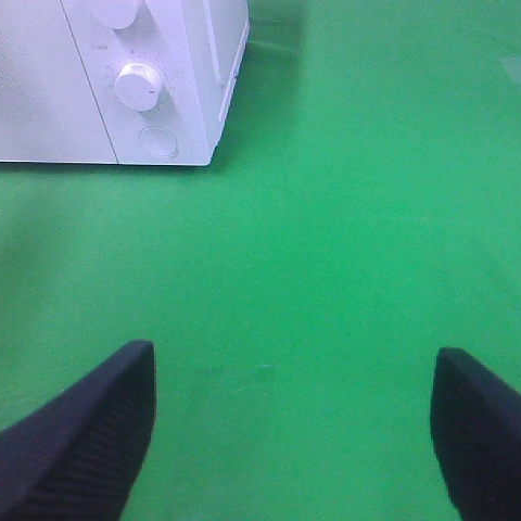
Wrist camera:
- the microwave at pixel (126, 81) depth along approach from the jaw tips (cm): 36.1
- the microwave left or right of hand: left
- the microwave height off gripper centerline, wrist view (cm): up by 3.5
